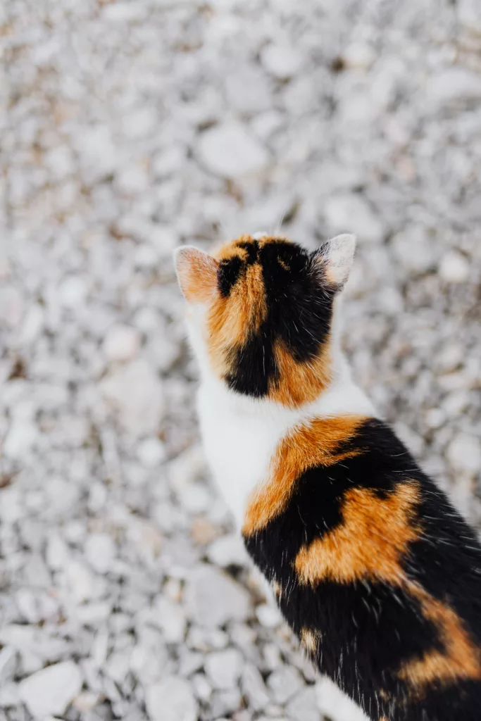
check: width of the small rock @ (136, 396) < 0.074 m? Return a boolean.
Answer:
True
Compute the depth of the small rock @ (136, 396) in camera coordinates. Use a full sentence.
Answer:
From the viewpoint of this photo, the small rock @ (136, 396) is 52.4 cm away.
